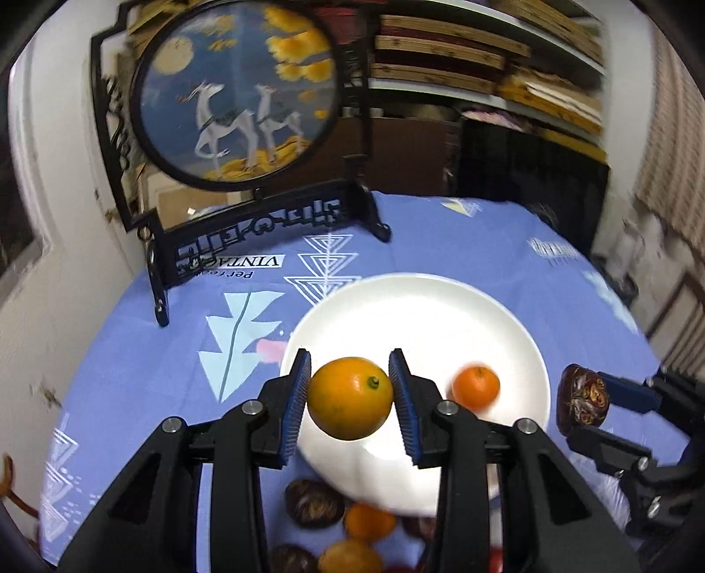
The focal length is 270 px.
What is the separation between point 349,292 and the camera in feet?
0.975

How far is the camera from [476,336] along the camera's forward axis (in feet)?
0.904

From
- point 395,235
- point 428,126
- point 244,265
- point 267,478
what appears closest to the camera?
point 267,478

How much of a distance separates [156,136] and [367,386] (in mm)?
362

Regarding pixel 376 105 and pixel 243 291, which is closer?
pixel 243 291

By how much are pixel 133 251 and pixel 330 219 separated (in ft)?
4.090

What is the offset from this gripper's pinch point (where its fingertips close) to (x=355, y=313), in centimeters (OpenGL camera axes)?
(0.8, 0.9, -16.4)

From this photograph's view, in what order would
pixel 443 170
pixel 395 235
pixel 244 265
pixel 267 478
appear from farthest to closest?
pixel 443 170
pixel 395 235
pixel 244 265
pixel 267 478

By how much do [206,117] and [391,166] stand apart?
90.5 cm

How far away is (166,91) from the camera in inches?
8.10

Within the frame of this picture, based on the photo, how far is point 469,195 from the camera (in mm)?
1030

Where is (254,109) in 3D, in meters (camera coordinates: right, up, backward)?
(-0.125, 0.239, -0.285)

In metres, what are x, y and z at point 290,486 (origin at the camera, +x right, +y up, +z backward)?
(-0.043, -0.145, -0.157)

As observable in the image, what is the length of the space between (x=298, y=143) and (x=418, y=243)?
250 millimetres

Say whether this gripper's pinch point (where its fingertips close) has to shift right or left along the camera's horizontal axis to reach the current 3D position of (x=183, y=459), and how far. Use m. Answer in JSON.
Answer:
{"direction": "left", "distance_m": 0.046}

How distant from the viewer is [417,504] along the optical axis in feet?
0.451

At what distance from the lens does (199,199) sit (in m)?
1.033

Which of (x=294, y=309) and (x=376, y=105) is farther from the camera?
(x=376, y=105)

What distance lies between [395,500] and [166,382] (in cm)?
25.4

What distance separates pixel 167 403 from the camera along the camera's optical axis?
0.711ft

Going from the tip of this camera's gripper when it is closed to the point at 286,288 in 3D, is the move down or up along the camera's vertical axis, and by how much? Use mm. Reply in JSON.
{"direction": "up", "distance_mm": 37}

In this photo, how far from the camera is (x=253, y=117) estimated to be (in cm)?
29.1

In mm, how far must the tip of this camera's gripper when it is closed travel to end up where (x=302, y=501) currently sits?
120

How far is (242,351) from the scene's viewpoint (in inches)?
10.72

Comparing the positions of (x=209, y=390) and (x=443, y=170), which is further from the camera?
(x=443, y=170)

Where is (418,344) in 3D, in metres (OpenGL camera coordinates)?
(0.074, -0.057, -0.275)

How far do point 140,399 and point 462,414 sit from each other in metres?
0.309
